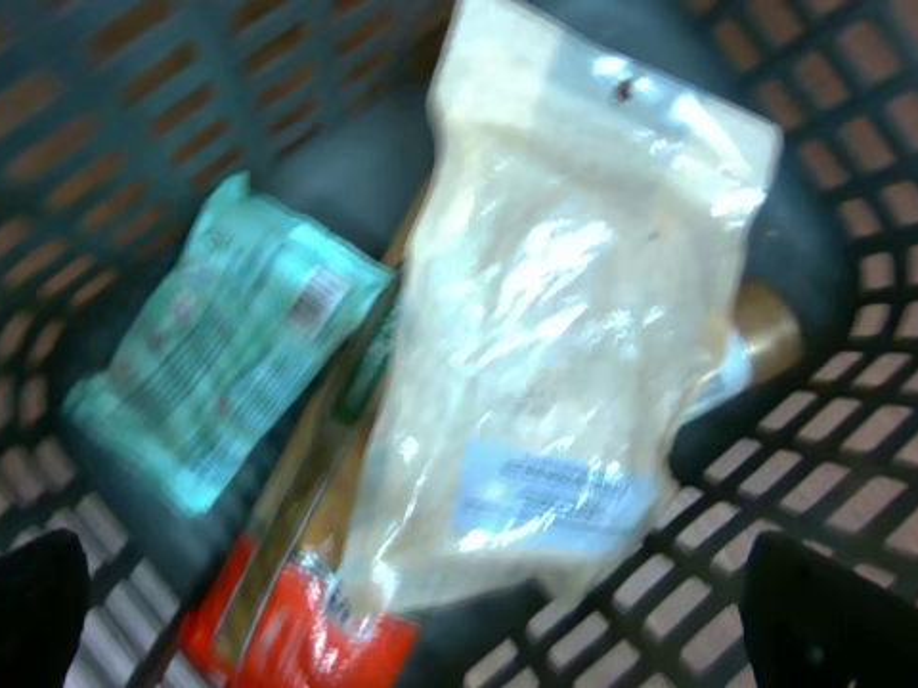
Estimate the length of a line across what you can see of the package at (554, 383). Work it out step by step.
Physical size ≈ 20.8 cm
Opposite edges: (517, 581), (617, 55)
Apparent size = √((617 - 517)² + (581 - 55)²) = 535 px
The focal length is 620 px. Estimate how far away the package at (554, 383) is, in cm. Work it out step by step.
Distance from the camera = focal length · physical size / apparent size = 620 · 20.8 / 535 = 24.1 cm
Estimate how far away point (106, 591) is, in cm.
22.8
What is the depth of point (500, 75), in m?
0.230
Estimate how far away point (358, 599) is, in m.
0.226
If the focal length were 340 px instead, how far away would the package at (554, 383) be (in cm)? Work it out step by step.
Distance from the camera = focal length · physical size / apparent size = 340 · 20.8 / 535 = 13.2 cm
